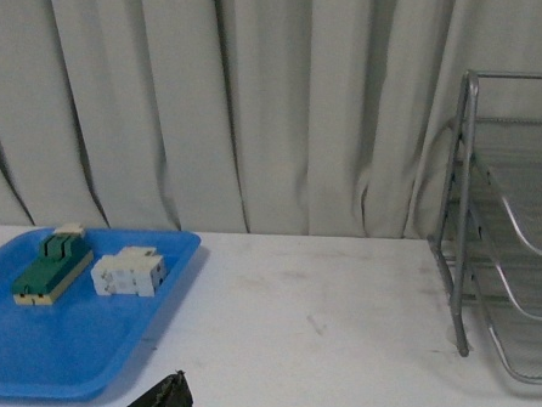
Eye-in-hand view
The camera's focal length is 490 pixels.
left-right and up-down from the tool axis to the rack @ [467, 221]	right: 0.132m, then down: 0.137m
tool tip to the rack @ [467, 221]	0.439m
